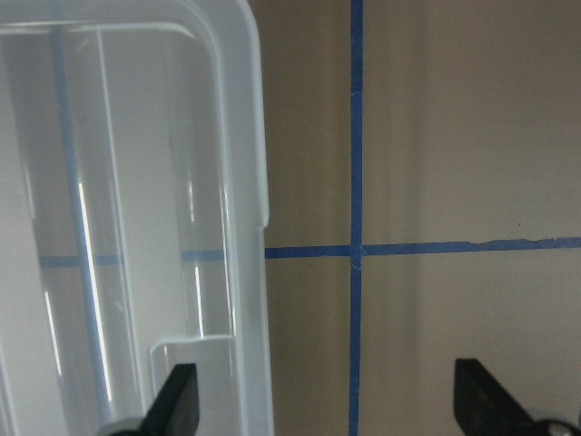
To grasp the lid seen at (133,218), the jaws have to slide left.
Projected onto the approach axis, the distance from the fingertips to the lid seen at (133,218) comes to 20.8 cm.
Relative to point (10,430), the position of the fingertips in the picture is higher.
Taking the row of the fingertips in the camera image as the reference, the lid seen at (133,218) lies above it.
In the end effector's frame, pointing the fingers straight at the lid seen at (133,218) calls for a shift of 14.9 cm left and 3.5 cm up.
